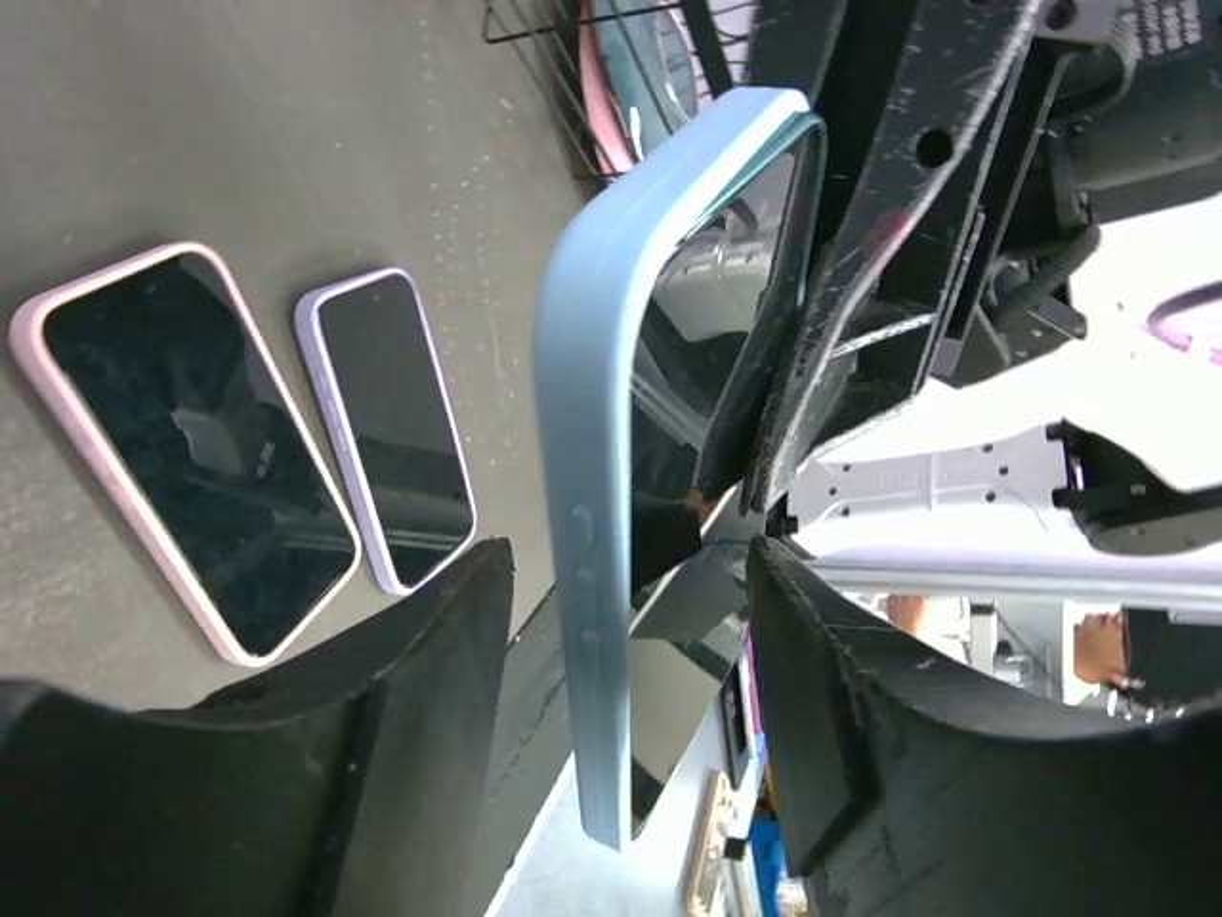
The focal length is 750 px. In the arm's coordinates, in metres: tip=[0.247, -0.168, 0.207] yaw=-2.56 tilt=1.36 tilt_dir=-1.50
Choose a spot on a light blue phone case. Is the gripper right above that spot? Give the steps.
Light blue phone case: pixel (608, 258)
Where the gripper would land: (57, 561)
Error right in the image ≈ -0.070 m, after correcting for the viewing angle (in raw pixels, the point is right of the landing spot)
Error up in the image ≈ 0.029 m
Image right, in the arm's axes = (cos(yaw), sin(yaw)) = (cos(-2.56), sin(-2.56)) = (-0.836, -0.549)
Image up, in the arm's axes = (-sin(yaw), cos(yaw)) = (0.549, -0.836)
Move = error right × image right + error up × image up = -0.070 × (-0.836, -0.549) + 0.029 × (0.549, -0.836) = (0.074, 0.014) m
Target = tip + move = (0.247, -0.168) + (0.074, 0.014) = (0.321, -0.154) m
Distance to move = √(0.074² + 0.014²) = 0.075 m
Lined up (within 0.02 m)? 0.075 ≥ 0.02, so no
